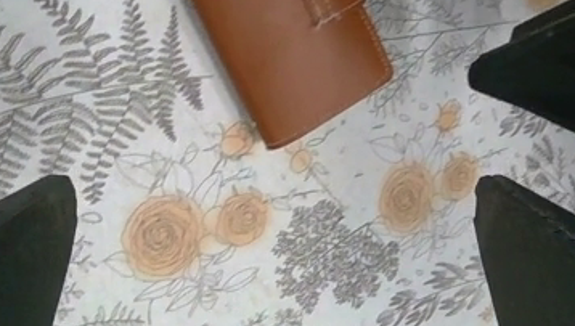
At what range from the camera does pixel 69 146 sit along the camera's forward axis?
295 millimetres

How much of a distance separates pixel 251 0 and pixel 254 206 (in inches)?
4.10

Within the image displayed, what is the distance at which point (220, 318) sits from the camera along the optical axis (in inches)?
13.71

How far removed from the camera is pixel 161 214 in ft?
1.06

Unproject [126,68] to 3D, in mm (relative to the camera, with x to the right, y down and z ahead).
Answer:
(-71, -42, 301)

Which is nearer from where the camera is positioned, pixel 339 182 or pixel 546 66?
pixel 546 66

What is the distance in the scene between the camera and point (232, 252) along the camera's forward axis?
0.34 metres

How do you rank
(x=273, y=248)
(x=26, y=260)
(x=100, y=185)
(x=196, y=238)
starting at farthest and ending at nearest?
(x=273, y=248) → (x=196, y=238) → (x=100, y=185) → (x=26, y=260)

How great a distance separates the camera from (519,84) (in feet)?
0.98

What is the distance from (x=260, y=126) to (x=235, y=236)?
0.192ft

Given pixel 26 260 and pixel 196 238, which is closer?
pixel 26 260

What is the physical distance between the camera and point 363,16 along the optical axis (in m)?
0.33

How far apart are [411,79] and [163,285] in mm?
175

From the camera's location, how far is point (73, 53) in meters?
0.29

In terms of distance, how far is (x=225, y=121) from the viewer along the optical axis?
331 millimetres

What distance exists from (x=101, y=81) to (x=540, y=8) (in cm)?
28.6

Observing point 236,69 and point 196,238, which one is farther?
point 196,238

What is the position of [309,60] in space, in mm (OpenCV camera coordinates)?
(10, -48, 316)

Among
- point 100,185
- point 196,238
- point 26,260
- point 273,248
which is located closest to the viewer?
point 26,260

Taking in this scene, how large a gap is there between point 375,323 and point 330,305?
0.04 metres

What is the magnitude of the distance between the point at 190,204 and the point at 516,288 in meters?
0.22

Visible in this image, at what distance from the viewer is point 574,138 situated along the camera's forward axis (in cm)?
47.1

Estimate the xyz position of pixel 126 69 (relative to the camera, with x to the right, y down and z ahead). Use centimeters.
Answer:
(-7.1, -4.1, 30.1)
